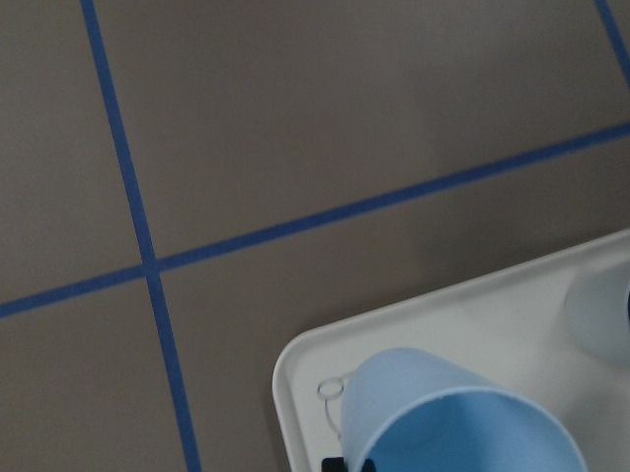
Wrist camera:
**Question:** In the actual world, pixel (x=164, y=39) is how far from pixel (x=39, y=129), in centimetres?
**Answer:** 11.8 centimetres

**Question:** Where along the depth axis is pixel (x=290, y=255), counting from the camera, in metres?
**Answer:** 0.337 metres

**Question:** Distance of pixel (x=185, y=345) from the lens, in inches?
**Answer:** 12.8 inches

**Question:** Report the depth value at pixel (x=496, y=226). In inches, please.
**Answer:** 13.5 inches

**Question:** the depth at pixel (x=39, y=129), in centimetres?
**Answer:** 35.0 centimetres

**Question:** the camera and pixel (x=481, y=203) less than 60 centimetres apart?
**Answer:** Yes

